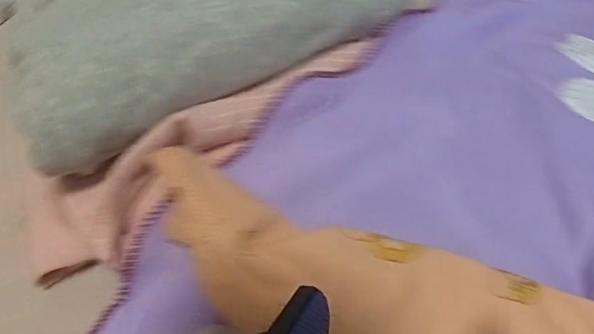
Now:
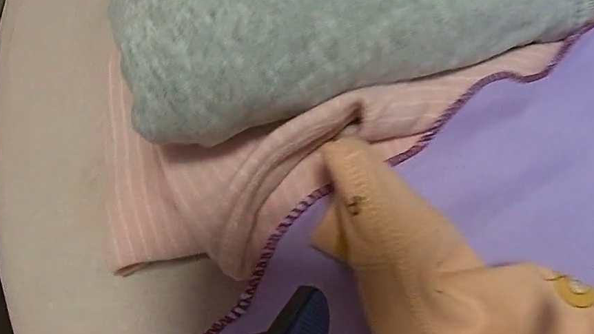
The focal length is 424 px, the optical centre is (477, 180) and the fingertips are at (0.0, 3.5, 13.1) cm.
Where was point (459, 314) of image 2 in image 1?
[275, 276]
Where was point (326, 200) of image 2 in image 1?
[175, 201]
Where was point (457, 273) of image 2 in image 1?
[272, 242]
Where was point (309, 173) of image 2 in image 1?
[157, 182]
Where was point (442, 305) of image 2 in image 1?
[259, 270]
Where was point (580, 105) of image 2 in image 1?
[405, 88]
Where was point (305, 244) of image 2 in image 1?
[164, 239]
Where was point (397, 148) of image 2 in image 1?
[225, 152]
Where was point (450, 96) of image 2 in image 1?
[262, 101]
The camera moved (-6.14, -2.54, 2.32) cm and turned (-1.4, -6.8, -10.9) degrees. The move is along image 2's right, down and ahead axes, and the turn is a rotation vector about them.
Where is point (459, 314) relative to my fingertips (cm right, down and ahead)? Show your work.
In image 1: (275, 276)
Lens distortion: too large to triangulate
Depth by eye ≈ 13.8 cm
Right of the camera = (x − centre x) × depth ÷ focal length = (459 − 477) × 13.8 ÷ 424 = -0.6 cm
Down from the camera = (y − centre y) × depth ÷ focal length = (314 − 180) × 13.8 ÷ 424 = 4.4 cm
Offset = (right, down, depth) − fingertips = (-0.6, 4.4, 13.8) − (0.0, 3.5, 13.1) = (-0.6, 0.9, 0.7) cm
Between the fingers? maybe
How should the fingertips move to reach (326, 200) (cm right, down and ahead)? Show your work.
In image 1: (175, 201)
Lens distortion: too large to triangulate
Depth by eye ≈ 14.5 cm
Right of the camera ≈ -5.4 cm
Down from the camera ≈ 0.7 cm
Offset = (right, down, depth) − fingertips = (-5.4, 0.7, 14.5) − (0.0, 3.5, 13.1) = (-5.4, -2.8, 1.4) cm
Between the fingers? no
